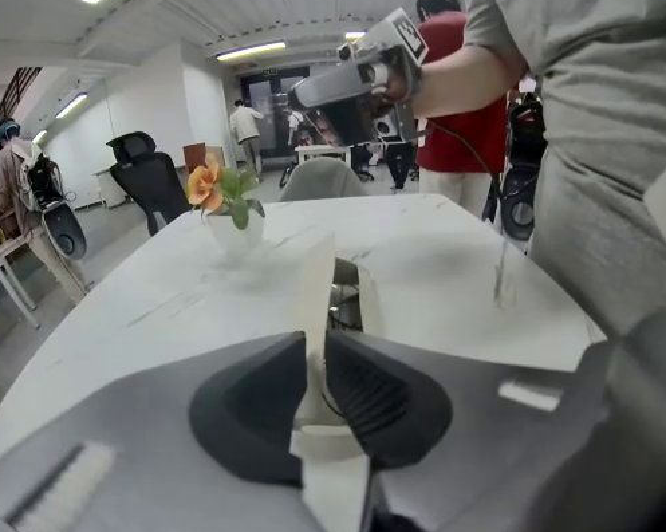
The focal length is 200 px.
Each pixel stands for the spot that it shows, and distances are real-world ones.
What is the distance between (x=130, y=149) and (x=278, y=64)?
15.233 feet

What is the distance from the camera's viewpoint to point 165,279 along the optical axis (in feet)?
0.80

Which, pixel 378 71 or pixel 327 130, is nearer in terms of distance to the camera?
pixel 378 71

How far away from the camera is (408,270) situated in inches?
10.21

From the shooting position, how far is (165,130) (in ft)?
7.31

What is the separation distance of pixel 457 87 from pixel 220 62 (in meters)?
5.20

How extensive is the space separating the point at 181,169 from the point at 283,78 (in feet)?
11.83

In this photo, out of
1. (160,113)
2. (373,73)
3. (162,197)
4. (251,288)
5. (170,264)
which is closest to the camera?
(373,73)

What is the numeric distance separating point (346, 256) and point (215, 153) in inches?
150.07

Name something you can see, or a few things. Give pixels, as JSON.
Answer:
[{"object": "case", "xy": [314, 276]}]

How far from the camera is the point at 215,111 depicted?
110.92 inches

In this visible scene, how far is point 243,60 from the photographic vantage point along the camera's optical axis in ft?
8.91

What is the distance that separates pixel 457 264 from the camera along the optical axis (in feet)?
0.86

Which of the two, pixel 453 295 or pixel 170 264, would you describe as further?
pixel 170 264

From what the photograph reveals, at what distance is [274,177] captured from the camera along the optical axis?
4.05 m

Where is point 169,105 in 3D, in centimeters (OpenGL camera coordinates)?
(-264.6, 256.8, -198.3)

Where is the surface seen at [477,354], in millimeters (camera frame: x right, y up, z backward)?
(131, -83, -162)

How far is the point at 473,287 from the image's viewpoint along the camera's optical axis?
0.747 feet
